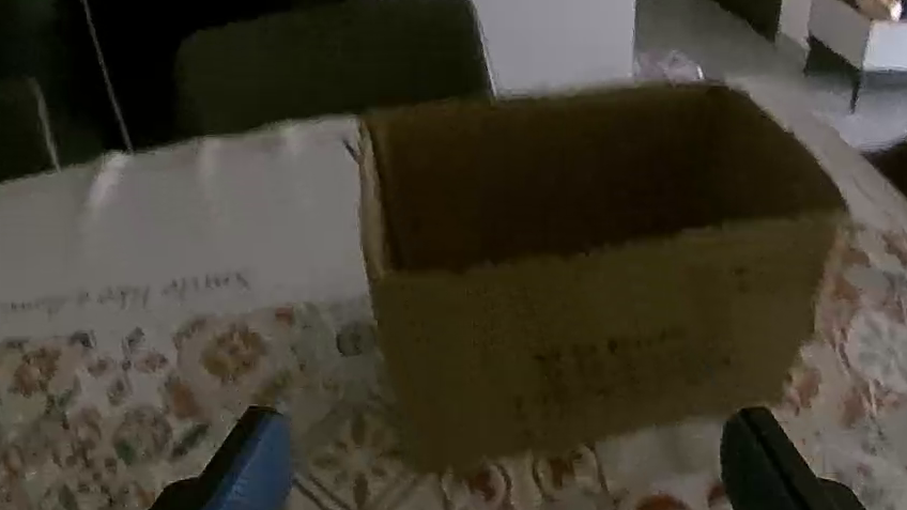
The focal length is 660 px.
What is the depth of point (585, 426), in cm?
35.0
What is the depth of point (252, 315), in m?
0.46
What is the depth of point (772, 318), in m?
0.32
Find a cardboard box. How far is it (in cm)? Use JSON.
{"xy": [582, 269], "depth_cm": 27.2}
